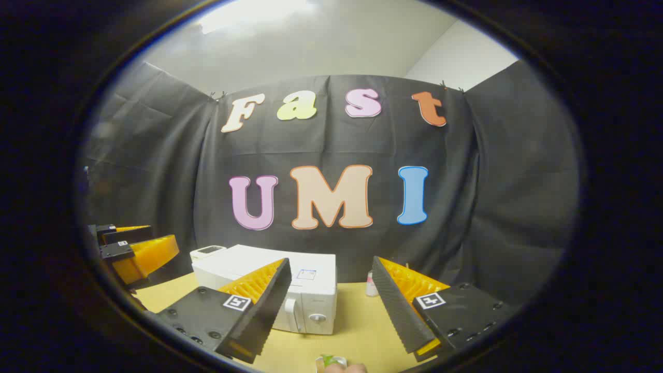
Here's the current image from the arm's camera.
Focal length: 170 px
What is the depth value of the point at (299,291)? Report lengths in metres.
That's 0.308 m.
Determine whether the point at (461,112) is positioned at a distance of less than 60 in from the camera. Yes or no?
Yes.
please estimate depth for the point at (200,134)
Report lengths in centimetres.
The point at (200,134) sits about 74.1 cm away.
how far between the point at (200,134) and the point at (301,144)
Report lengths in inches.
About 28.0 in.
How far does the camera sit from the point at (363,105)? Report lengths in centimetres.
The point at (363,105) sits about 71.2 cm away.
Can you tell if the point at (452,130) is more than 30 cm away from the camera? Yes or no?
Yes.
